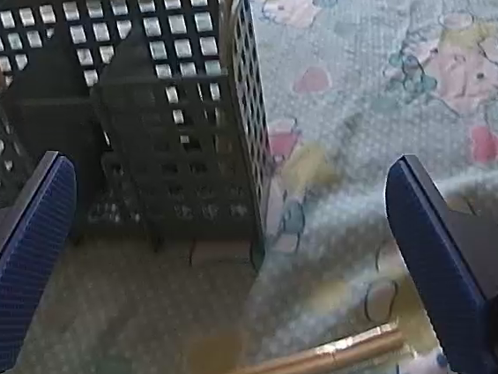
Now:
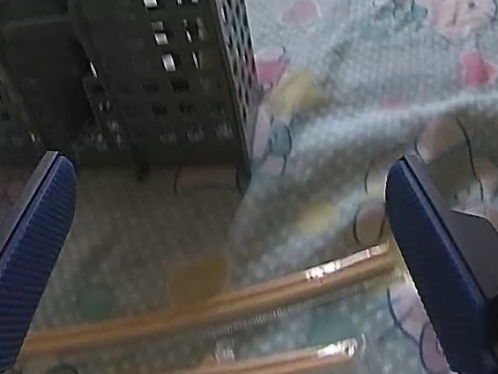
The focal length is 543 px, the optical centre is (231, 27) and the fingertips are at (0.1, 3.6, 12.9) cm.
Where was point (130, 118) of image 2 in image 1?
[147, 196]
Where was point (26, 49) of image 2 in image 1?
[44, 127]
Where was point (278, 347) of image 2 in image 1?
out of view
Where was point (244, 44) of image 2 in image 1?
[260, 124]
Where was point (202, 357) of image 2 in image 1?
out of view
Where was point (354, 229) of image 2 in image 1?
[365, 307]
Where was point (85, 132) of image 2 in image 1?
[98, 201]
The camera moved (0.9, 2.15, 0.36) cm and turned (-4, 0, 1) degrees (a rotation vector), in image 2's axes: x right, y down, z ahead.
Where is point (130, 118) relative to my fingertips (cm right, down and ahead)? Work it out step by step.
In image 1: (147, 196)
Lens distortion: too large to triangulate
Depth ≈ 26.1 cm
Right of the camera = (x - centre x) × depth / focal length = (130 - 231) × 26.1 / 543 = -4.9 cm
Down from the camera = (y - centre y) × depth / focal length = (118 - 27) × 26.1 / 543 = 4.4 cm
From the fingertips = (right, down, depth) - fingertips = (-4.9, 4.4, 26.1) - (0.1, 3.6, 12.9) = (-5.0, 0.8, 13.2) cm
Between the fingers? no
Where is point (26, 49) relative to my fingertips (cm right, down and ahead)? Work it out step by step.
In image 1: (44, 127)
Lens distortion: too large to triangulate
Depth ≈ 24.5 cm
Right of the camera ≈ -9.7 cm
Down from the camera ≈ 1.0 cm
From the fingertips = (right, down, depth) - fingertips = (-9.7, 1.0, 24.5) - (0.1, 3.6, 12.9) = (-9.8, -2.6, 11.6) cm
Between the fingers? no
